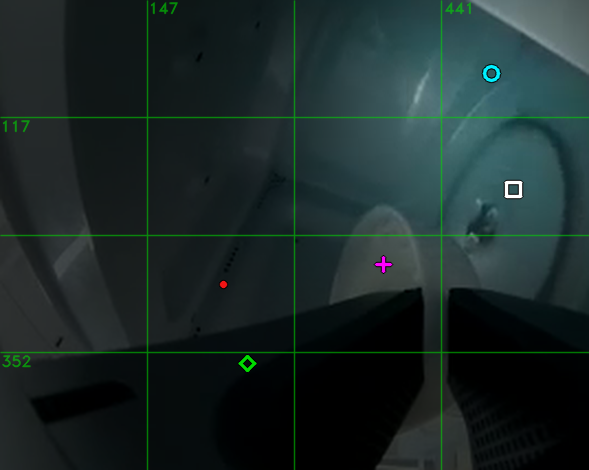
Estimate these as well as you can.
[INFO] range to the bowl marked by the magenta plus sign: 15.4 cm
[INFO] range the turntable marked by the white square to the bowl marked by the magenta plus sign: 11.6 cm
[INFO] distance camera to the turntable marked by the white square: 19.0 cm
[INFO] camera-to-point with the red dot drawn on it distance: 31.2 cm
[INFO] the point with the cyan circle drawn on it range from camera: 23.4 cm
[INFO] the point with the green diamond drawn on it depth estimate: 5.8 cm
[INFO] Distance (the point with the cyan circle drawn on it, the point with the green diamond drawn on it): 29.5 cm
